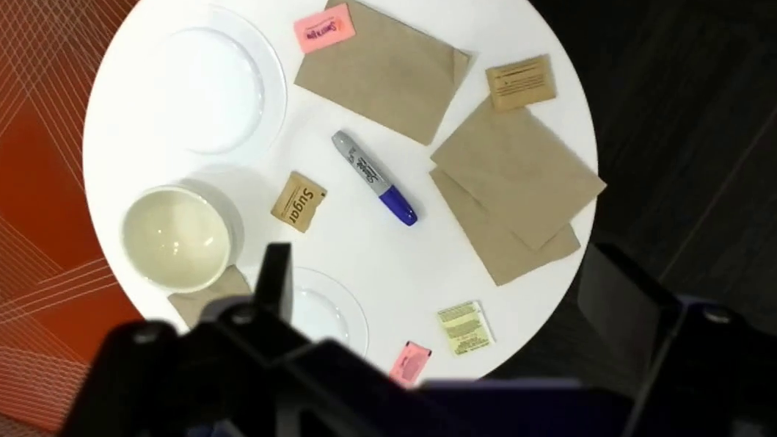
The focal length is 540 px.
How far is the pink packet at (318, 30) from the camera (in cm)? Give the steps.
True size ~ 6.1 cm
Edges: (297, 39), (350, 19)
Size in pixels = sqrt((350 - 297)**2 + (39 - 19)**2) = 57 px
Depth = focal length * true size / size in pixels = 540 * 6.1 / 57 = 57.8 cm
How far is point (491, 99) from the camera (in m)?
0.580
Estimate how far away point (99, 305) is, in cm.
111.1
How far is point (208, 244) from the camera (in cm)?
65.3
